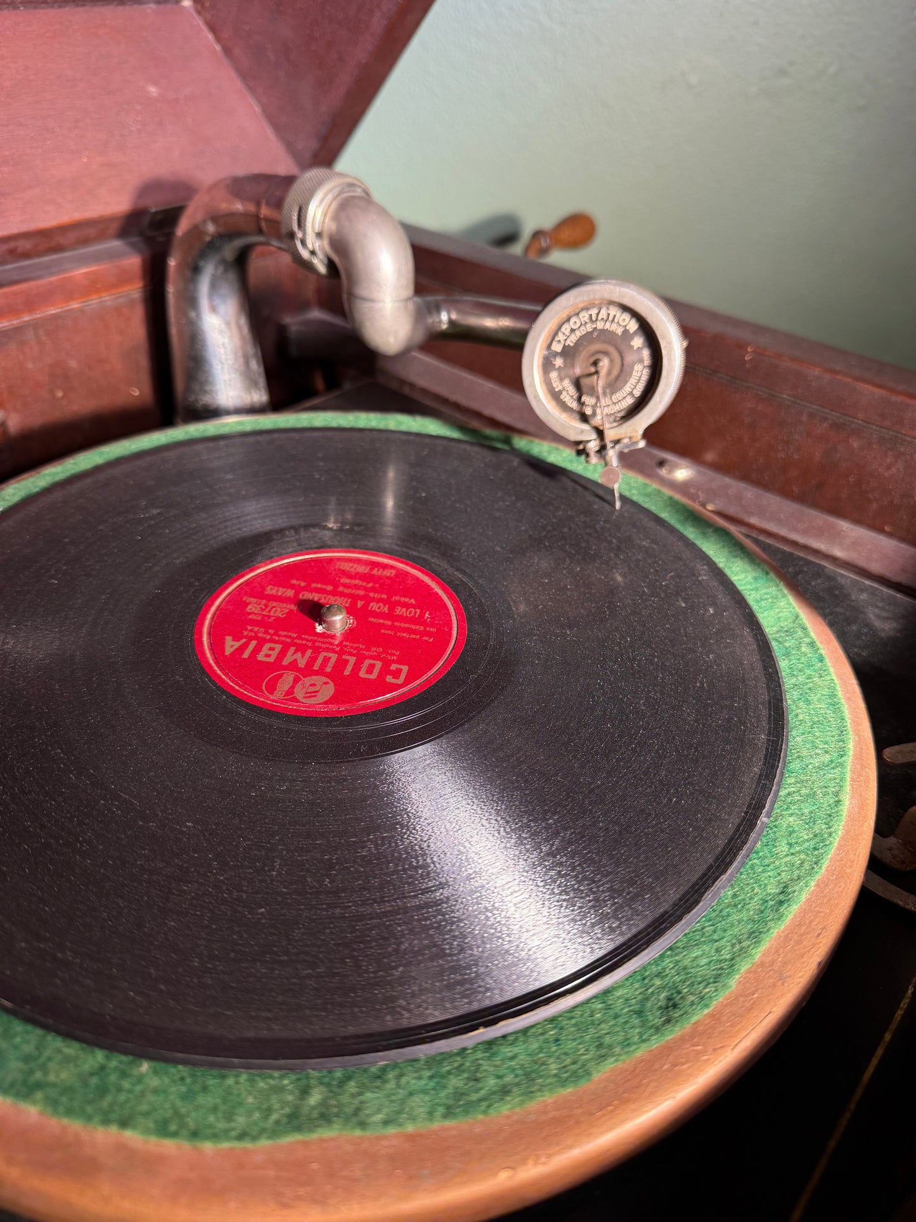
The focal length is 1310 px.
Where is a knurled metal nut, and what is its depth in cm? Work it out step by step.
Location: (312, 213)
Edges: (296, 262), (328, 167)
Size in the image = sqrt((328 - 296)^2 + (262 - 167)^2) = 100 px
True size: about 3.2 cm
Distance = focal length * true size / size in the image = 1310 * 3.2 / 100 = 41.9 cm
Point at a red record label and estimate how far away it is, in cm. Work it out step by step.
Location: (319, 659)
Edges: (194, 642), (466, 624)
Size in the image = sqrt((466 - 194)^2 + (642 - 624)^2) = 273 px
True size: about 8.0 cm
Distance = focal length * true size / size in the image = 1310 * 8.0 / 273 = 38.4 cm
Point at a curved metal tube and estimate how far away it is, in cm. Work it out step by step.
Location: (320, 250)
Edges: (166, 290), (536, 308)
Size in the image = sqrt((536 - 166)^2 + (308 - 290)^2) = 370 px
True size: about 12.5 cm
Distance = focal length * true size / size in the image = 1310 * 12.5 / 370 = 44.3 cm
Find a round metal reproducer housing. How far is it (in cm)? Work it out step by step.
Location: (603, 361)
Edges: (546, 423), (660, 300)
Size in the image = sqrt((660 - 546)^2 + (423 - 300)^2) = 168 px
True size: about 5.3 cm
Distance = focal length * true size / size in the image = 1310 * 5.3 / 168 = 41.3 cm
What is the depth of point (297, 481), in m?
0.44
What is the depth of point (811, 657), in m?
0.39
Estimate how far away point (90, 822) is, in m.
0.32
